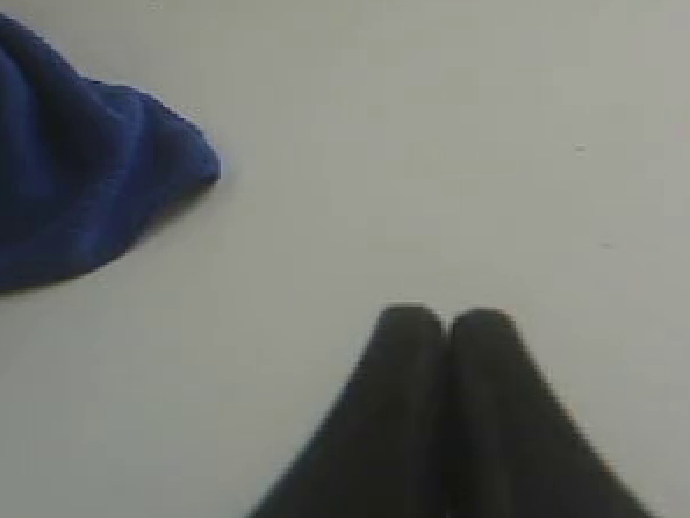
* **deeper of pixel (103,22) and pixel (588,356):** pixel (103,22)
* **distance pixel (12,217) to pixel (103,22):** 13.7 cm
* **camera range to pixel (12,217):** 36.9 cm
